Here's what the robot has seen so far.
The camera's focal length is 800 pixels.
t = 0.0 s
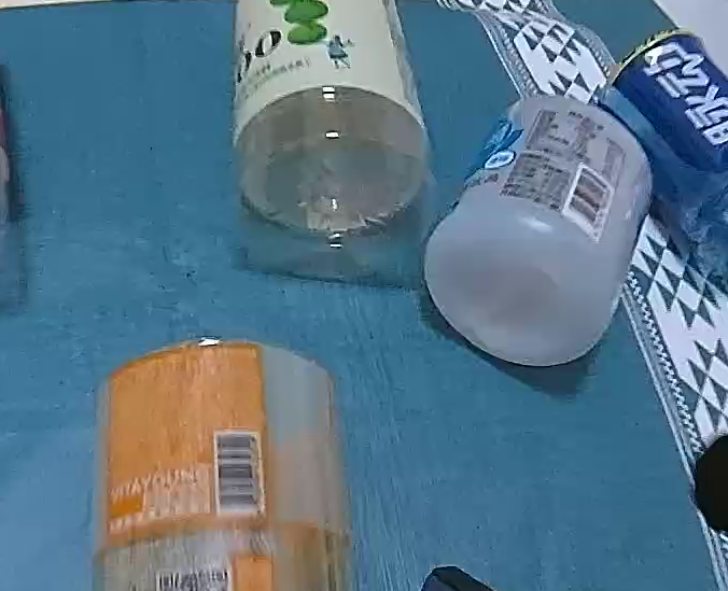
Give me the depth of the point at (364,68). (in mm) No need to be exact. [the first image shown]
237mm
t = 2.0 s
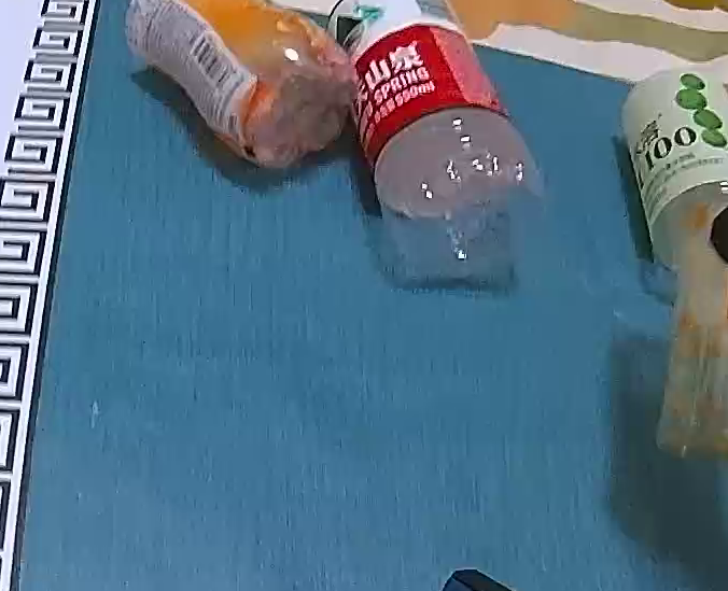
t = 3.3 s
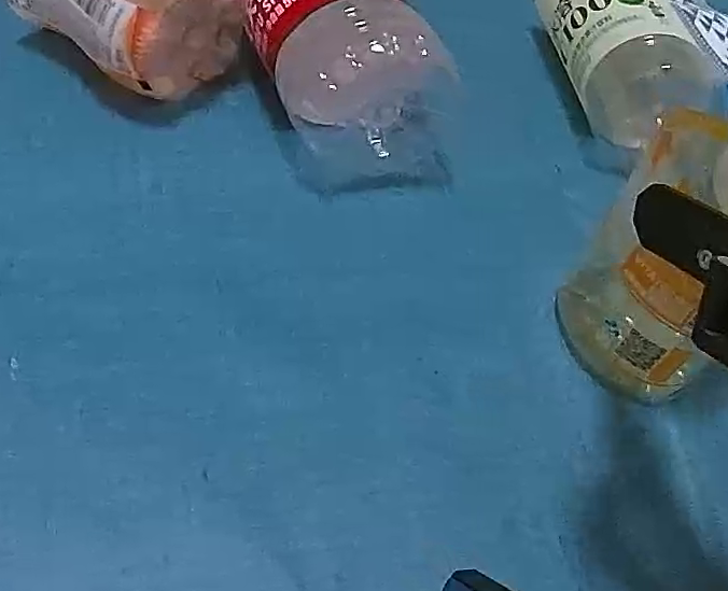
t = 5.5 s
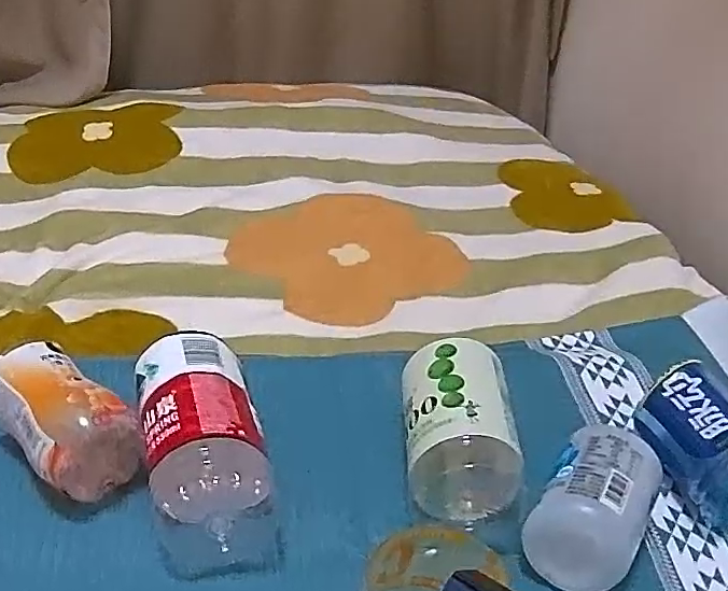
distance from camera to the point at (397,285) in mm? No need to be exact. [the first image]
269mm
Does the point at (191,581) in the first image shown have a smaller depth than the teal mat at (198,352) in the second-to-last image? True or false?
true
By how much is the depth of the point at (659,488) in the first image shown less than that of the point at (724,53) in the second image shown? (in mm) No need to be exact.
621mm
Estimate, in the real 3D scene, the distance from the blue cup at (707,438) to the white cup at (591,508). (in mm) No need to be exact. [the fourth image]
111mm
